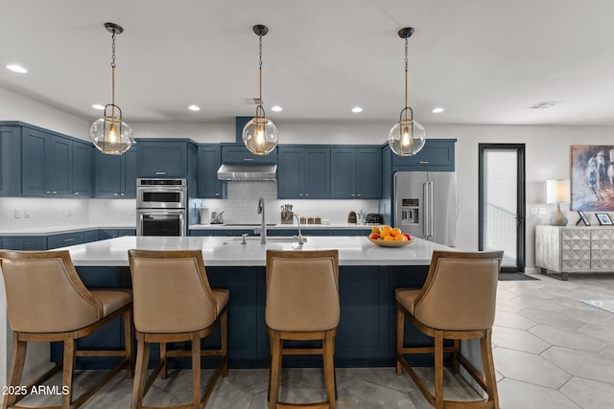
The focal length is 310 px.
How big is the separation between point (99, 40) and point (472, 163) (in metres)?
5.58

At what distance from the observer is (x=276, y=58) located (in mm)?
3088

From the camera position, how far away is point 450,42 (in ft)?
9.09

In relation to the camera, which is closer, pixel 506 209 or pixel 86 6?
pixel 86 6

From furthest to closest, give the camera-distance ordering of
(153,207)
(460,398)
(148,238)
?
(153,207) → (148,238) → (460,398)

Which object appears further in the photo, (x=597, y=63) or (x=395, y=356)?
(x=597, y=63)

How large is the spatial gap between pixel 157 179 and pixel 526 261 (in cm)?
649

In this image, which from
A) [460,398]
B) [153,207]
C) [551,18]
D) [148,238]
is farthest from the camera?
[153,207]

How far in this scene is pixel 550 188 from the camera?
5.27 metres

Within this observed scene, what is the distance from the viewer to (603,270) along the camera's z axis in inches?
203

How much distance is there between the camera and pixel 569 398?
202 centimetres

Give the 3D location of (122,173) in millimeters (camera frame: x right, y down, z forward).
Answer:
(-3121, -519, 5301)

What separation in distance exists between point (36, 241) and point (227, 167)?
2.62m

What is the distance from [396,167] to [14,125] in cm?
521

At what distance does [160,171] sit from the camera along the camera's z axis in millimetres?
4926

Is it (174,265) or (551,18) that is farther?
(551,18)

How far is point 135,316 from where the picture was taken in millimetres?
1705

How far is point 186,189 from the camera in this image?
494 centimetres

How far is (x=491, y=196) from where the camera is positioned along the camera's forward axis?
5699 millimetres

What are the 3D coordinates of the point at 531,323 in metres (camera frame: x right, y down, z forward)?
(2.38, 1.26, 3.32)

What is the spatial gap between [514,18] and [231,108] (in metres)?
3.57

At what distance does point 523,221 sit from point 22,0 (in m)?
7.04

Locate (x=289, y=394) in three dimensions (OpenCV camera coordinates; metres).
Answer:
(-0.11, 1.23, 2.03)
